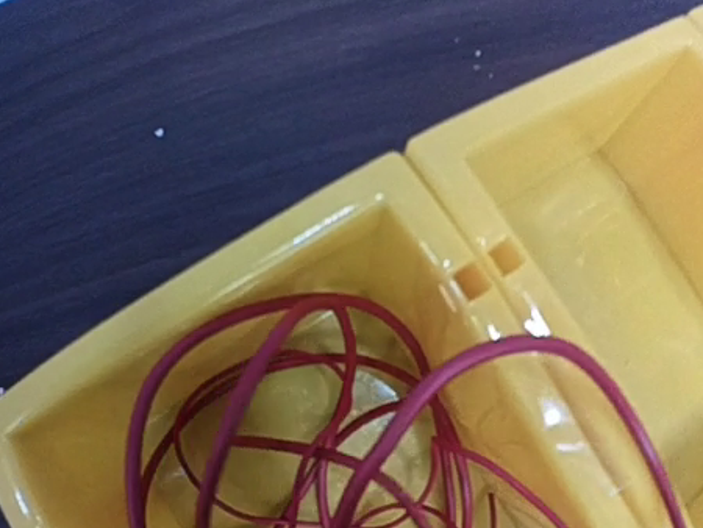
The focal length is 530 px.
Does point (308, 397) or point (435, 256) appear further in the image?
point (308, 397)

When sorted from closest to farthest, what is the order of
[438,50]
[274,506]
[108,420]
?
[108,420] → [274,506] → [438,50]

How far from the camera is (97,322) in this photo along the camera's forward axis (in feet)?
0.594

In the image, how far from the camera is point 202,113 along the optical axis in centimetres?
20.8

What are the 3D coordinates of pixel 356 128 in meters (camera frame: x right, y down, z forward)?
(0.002, -0.055, 0.208)

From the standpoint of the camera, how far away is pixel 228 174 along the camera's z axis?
0.200m

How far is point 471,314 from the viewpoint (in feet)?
0.352

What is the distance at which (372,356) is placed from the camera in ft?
0.568

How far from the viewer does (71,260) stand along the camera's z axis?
188 mm

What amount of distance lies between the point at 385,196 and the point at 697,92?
0.122 meters

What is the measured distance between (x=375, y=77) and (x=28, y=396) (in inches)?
7.08

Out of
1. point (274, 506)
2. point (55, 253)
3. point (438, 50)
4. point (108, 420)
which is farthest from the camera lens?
point (438, 50)

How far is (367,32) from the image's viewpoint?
22.4 centimetres

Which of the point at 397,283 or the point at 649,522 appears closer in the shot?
the point at 649,522

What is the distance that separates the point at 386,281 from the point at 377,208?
28mm

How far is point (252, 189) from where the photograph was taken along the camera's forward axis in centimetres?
19.9

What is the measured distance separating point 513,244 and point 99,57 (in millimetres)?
209

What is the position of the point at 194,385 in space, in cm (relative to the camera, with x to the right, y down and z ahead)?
(-4.9, 3.7, 15.5)

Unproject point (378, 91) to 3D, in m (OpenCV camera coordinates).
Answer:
(0.011, -0.073, 0.214)

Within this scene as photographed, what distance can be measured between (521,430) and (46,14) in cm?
28.6

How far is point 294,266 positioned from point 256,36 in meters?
0.152

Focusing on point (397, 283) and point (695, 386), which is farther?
point (695, 386)

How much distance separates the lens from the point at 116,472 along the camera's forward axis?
0.129 m
